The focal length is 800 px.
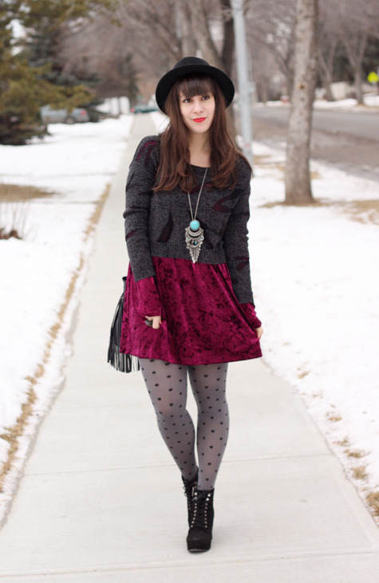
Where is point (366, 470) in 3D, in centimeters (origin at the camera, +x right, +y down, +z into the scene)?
(81, 82, 368)

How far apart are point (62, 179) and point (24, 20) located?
478 cm

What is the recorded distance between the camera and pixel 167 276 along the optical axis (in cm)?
292

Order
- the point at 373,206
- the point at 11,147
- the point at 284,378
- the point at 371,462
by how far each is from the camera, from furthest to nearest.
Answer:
the point at 11,147 > the point at 373,206 > the point at 284,378 > the point at 371,462

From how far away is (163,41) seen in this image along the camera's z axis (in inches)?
1495

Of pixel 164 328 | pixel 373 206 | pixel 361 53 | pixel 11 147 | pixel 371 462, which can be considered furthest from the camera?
pixel 361 53

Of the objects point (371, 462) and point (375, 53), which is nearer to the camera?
point (371, 462)

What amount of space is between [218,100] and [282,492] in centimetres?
174

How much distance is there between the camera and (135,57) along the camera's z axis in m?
73.2

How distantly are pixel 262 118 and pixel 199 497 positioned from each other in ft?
154

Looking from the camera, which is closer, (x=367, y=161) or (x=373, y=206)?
(x=373, y=206)

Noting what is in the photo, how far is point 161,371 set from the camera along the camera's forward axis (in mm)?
2922

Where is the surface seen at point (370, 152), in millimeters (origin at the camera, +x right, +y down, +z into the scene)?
(5069, -3885, 22516)

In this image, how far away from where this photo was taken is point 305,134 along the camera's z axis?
13156 mm

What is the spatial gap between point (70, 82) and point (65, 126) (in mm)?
2770

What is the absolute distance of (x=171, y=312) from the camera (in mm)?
2928

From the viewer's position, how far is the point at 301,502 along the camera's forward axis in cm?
348

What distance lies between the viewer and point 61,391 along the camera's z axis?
5.21 metres

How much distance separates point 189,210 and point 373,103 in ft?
211

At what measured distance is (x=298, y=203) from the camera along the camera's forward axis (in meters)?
13.2

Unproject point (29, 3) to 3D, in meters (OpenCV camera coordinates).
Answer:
(-3.10, -5.57, 15.55)

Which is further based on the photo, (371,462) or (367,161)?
(367,161)

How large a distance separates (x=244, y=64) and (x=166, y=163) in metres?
15.5
